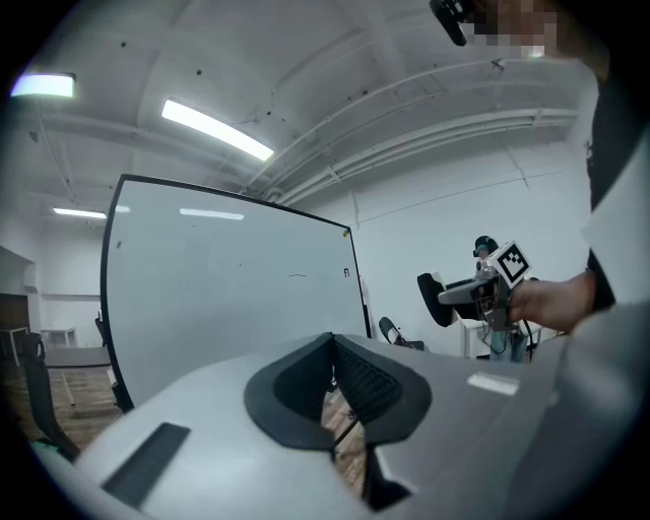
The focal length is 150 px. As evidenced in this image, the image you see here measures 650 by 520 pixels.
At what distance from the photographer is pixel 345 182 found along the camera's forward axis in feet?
8.584

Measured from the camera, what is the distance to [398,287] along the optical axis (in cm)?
195.8

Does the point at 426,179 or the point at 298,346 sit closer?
the point at 298,346

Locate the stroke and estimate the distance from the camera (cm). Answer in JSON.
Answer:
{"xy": [298, 273], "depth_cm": 68.6}

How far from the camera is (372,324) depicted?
6.861 feet

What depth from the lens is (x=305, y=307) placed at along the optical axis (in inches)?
26.38

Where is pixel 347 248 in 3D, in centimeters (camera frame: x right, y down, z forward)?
(14.7, -7.2, 107.1)

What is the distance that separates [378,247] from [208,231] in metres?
2.102

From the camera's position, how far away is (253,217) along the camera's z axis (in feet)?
1.863

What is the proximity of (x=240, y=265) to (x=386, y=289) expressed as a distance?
6.477 feet

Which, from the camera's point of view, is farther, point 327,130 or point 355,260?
point 327,130

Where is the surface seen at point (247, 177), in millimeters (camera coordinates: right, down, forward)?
(-1581, -1619, 2642)

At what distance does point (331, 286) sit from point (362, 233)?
1.702 metres

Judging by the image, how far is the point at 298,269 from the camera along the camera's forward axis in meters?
0.691

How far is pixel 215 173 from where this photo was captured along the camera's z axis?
7.600 ft

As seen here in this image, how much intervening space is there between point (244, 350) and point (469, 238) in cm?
237.8

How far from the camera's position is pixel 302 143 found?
2237 mm
